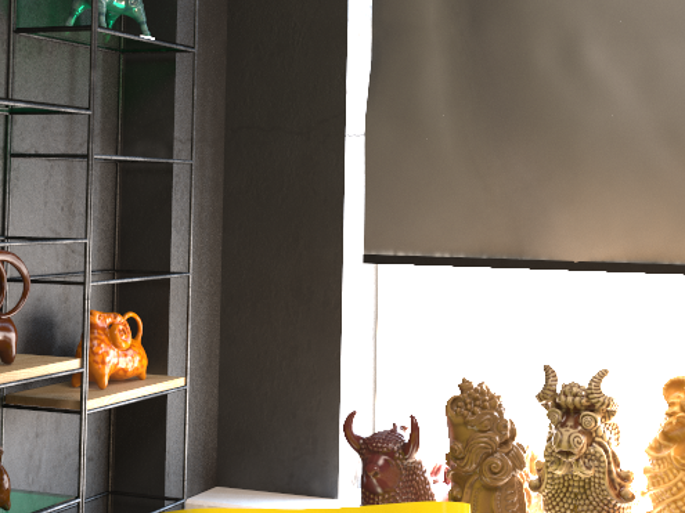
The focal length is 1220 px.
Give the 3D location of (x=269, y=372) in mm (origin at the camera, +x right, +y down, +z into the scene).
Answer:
(-230, 369, 4024)

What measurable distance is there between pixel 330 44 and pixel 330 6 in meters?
0.12

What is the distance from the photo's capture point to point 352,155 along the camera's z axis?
3.93 metres

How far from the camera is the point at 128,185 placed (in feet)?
12.7

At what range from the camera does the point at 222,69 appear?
403 cm

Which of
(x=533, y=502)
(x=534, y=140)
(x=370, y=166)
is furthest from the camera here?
(x=370, y=166)

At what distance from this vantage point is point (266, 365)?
4.02m

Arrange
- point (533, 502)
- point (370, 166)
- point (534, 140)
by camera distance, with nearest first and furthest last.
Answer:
point (533, 502) < point (534, 140) < point (370, 166)

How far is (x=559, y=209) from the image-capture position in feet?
11.7

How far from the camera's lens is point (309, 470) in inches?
156

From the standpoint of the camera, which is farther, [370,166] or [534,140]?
[370,166]

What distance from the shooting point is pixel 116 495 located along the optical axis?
12.9ft

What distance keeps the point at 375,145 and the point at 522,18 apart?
0.61 metres

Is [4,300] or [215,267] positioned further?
[215,267]

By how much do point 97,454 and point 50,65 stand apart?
1177 mm

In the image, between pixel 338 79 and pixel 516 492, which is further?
pixel 338 79

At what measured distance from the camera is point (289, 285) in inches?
157

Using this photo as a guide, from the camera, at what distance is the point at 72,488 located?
374 cm

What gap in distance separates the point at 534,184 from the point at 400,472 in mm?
991

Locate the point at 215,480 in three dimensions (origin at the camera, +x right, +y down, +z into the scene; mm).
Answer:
(-405, 721, 4113)

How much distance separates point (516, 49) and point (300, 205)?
87 centimetres

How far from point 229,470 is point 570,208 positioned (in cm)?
143

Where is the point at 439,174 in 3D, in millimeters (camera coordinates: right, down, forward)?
(297, -250, 3742)
